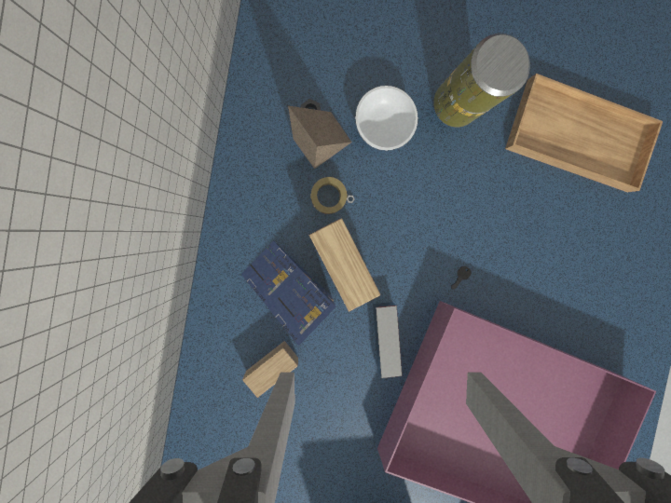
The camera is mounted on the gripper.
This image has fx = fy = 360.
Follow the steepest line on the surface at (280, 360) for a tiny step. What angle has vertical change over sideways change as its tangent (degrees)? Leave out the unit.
0
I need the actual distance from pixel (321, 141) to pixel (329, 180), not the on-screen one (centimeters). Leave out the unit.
9.4
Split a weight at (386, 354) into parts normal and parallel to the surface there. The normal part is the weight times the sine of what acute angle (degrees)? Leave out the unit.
90
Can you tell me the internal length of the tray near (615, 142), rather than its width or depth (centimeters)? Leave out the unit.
19.4
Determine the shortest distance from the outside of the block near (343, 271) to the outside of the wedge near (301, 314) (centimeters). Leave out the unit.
1.1
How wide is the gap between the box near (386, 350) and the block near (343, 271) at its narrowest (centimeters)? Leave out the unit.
2.0
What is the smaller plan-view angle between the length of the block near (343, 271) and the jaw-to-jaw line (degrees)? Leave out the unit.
63
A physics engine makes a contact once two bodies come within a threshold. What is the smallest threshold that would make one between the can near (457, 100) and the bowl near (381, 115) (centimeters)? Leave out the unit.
3.4
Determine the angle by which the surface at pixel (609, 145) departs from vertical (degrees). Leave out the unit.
90
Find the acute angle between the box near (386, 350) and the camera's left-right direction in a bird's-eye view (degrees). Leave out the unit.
85
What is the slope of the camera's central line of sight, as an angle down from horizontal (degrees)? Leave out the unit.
85
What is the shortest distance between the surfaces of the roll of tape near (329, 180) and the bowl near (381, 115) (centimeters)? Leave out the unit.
6.1
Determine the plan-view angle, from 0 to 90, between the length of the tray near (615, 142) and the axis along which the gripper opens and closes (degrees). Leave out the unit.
17
